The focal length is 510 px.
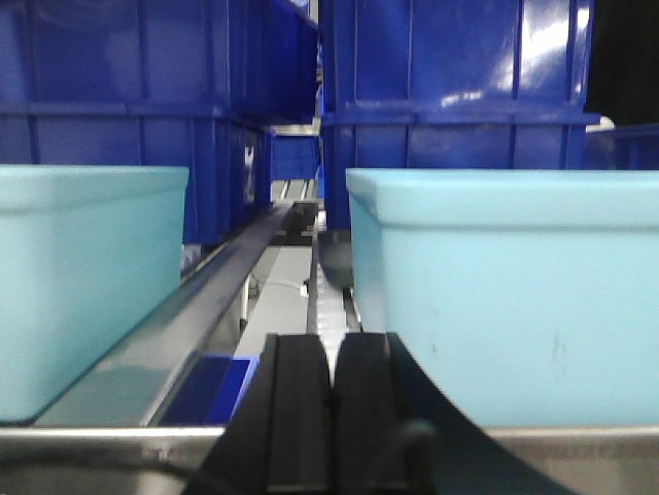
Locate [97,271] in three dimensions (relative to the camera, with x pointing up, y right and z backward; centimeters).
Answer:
(-2.2, -12.6, -27.9)

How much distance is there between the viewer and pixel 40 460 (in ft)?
0.751

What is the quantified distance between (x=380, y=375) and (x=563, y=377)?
0.550 ft

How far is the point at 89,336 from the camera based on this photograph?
27.2 cm

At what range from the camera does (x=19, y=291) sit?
0.807ft

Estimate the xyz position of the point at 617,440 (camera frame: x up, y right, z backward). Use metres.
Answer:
(-0.093, 0.128, -0.228)

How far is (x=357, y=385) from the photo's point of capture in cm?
9.7

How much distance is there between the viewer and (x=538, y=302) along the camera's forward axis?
228 mm

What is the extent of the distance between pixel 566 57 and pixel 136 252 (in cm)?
55.9

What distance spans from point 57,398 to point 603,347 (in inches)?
10.56

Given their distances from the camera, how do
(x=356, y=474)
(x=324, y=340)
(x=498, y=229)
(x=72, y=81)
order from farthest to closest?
(x=72, y=81), (x=324, y=340), (x=498, y=229), (x=356, y=474)

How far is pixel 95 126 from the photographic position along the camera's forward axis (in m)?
0.611

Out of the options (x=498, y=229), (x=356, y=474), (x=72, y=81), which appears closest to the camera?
(x=356, y=474)

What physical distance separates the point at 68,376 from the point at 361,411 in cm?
22.4

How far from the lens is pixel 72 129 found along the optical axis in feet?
2.007

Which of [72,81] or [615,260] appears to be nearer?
[615,260]

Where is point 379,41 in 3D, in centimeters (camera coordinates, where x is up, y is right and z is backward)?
(23.2, 6.2, -62.8)

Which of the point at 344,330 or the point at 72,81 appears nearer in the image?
the point at 344,330

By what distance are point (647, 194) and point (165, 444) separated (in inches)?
9.05

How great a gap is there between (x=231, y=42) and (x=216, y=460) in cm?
60.9

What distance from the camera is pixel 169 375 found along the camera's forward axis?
0.259 metres

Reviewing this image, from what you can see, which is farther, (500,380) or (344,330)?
(344,330)

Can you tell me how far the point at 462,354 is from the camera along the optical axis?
236mm
